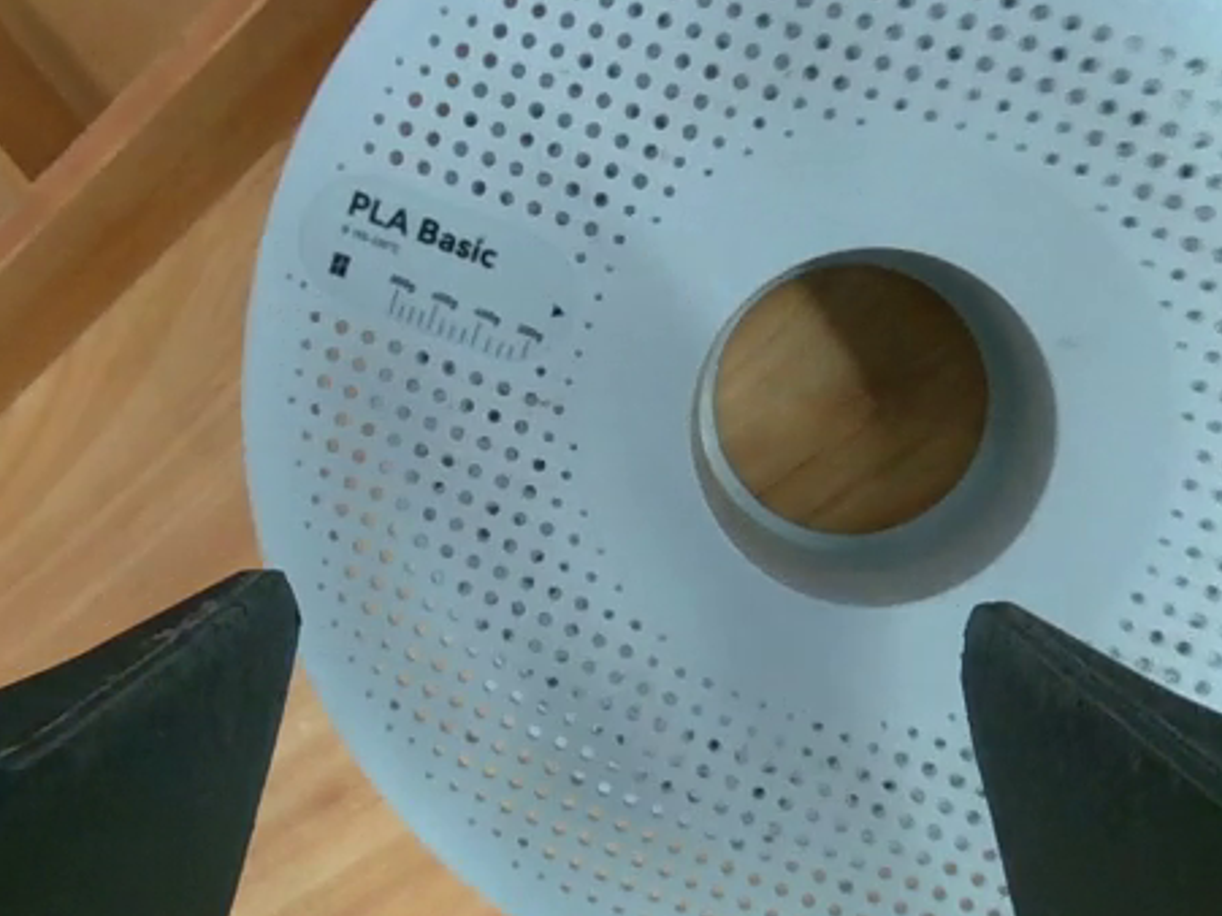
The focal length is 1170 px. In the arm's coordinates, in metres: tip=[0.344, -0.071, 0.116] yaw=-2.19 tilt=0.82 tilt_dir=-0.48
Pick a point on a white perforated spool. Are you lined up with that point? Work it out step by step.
White perforated spool: pixel (1052, 44)
Going straight down, the gripper lands at: (659, 569)
Gap right in the picture ≈ 0.055 m
Gap up in the picture ≈ 0.077 m
Picture right, in the arm's axes = (cos(yaw), sin(yaw)) = (cos(-2.19), sin(-2.19)) = (-0.580, -0.814)
Picture up, in the arm's axes = (-sin(yaw), cos(yaw)) = (0.814, -0.580)
Move = gap right × picture right + gap up × picture up = 0.055 × (-0.580, -0.814) + 0.077 × (0.814, -0.580) = (0.031, -0.089) m
Goal = tip + move = (0.344, -0.071) + (0.031, -0.089) = (0.375, -0.160) m
Distance to move = √(0.031² + (-0.089)²) = 0.094 m
Lined up (within 0.02 m)? 0.094 ≥ 0.02, so no
